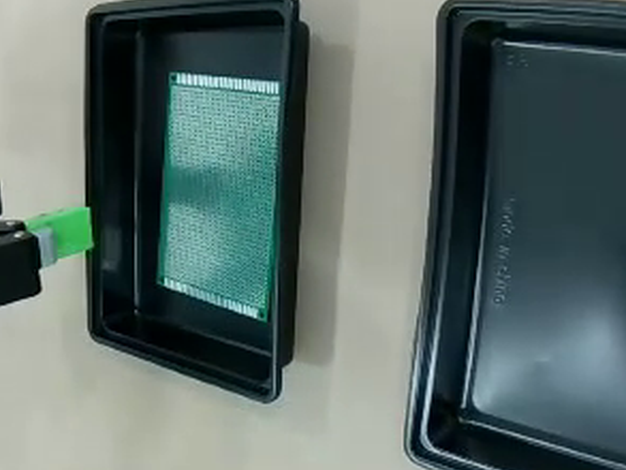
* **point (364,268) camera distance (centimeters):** 35
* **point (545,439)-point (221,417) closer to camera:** point (545,439)
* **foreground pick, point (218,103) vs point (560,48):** point (560,48)
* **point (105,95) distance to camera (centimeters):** 40
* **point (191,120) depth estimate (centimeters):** 40
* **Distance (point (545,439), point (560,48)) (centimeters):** 16
